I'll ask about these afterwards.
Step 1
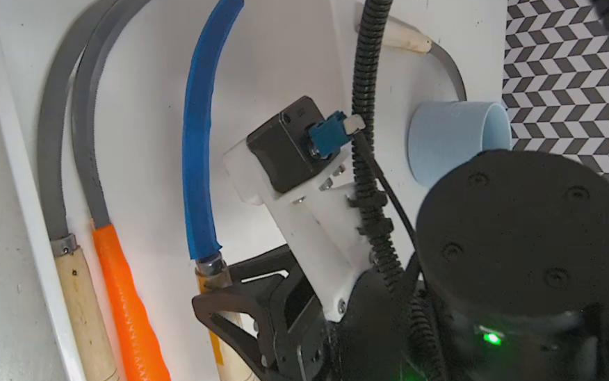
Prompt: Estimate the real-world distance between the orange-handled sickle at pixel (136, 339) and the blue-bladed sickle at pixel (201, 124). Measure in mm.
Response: 147 millimetres.

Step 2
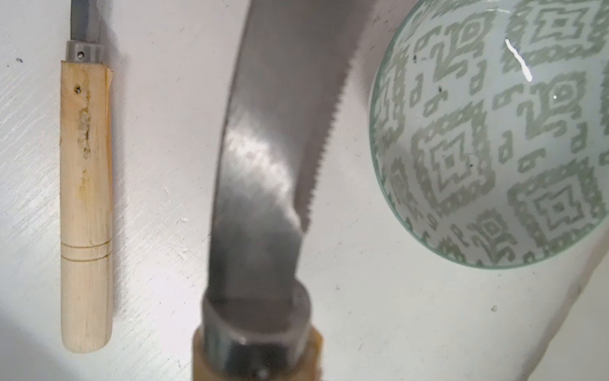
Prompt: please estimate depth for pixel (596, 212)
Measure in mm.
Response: 226 millimetres.

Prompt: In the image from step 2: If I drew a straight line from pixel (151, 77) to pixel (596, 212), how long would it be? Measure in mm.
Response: 205 millimetres.

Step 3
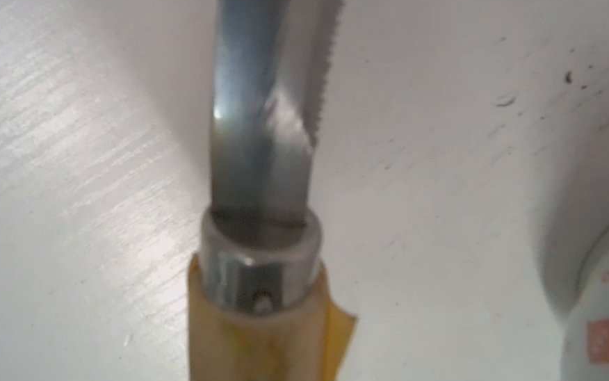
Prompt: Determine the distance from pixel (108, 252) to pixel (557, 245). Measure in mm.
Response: 138 millimetres.

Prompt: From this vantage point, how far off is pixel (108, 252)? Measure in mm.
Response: 131 millimetres.

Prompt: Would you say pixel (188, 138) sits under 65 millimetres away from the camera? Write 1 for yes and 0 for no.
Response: 0

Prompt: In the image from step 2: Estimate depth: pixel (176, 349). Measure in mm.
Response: 256 millimetres.

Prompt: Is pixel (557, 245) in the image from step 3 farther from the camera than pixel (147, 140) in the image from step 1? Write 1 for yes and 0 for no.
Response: 0

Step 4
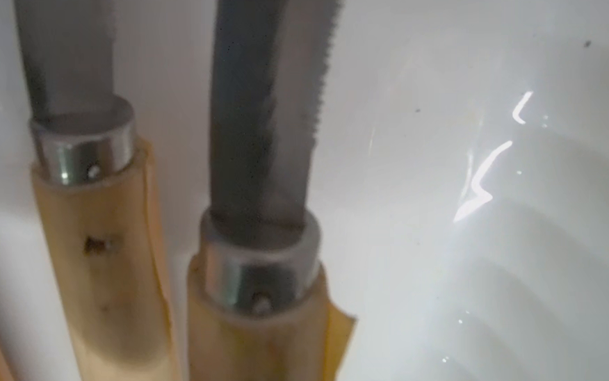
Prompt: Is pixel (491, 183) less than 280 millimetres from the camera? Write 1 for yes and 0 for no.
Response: 1

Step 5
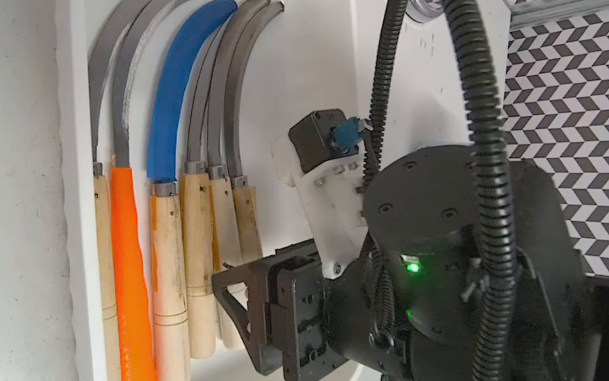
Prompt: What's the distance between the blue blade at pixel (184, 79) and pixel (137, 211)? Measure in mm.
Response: 104 millimetres.

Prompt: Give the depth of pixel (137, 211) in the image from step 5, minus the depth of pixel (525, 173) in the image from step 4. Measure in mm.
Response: 199 millimetres.

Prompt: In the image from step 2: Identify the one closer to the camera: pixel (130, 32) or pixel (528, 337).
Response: Pixel (130, 32).

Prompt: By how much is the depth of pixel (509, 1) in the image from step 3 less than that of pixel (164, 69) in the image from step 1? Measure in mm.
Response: 202 millimetres.

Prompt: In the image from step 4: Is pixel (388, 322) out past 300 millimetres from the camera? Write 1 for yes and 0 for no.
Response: 0

